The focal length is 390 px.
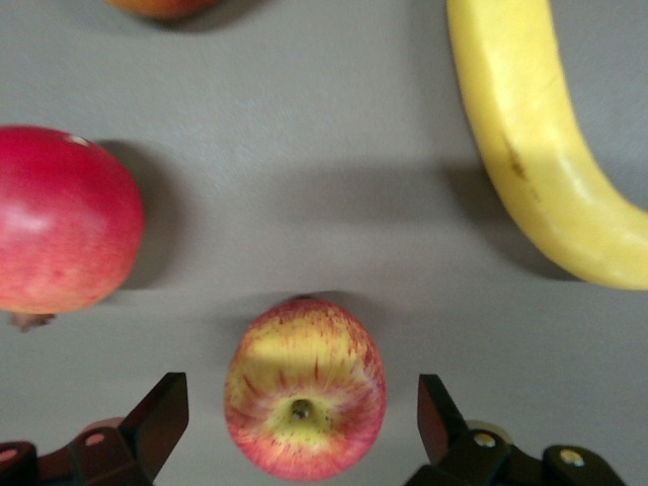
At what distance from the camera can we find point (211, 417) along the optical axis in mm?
230

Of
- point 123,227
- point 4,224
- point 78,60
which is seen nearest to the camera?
point 4,224

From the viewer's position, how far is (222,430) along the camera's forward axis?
23.2 centimetres

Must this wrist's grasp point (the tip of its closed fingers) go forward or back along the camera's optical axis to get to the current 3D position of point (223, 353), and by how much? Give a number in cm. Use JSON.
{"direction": "forward", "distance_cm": 5.8}

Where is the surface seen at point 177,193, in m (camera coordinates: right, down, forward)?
(-0.078, -0.028, 0.205)

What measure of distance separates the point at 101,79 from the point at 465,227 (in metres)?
0.199

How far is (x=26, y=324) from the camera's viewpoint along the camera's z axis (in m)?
0.173

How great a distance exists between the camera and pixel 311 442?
160mm

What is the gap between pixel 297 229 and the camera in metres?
0.207

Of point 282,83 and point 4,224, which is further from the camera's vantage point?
point 282,83

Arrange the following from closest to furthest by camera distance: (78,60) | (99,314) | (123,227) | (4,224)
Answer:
(4,224), (123,227), (78,60), (99,314)

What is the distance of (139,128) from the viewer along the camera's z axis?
19.8cm

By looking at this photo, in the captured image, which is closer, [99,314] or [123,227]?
[123,227]

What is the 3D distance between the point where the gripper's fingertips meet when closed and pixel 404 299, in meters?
0.080

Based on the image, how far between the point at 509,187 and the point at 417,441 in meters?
0.156

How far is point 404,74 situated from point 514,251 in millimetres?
108

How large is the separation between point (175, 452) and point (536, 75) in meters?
0.273

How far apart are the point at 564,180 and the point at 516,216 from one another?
26 mm

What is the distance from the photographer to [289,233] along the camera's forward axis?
0.682 ft

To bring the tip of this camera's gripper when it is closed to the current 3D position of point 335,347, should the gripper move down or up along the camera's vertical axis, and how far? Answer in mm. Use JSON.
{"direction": "up", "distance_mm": 21}

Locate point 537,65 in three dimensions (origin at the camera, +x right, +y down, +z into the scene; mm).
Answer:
(84, -73, 156)

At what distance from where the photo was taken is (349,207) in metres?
0.204

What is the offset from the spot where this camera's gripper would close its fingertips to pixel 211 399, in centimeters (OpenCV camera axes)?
(-5.7, 2.6, 6.4)

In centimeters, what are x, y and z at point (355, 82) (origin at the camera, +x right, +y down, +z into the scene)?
(1.4, -8.1, 19.3)

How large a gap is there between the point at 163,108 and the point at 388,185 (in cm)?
12.0

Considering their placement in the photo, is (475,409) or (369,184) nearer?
(369,184)

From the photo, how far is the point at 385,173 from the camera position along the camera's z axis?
0.659ft
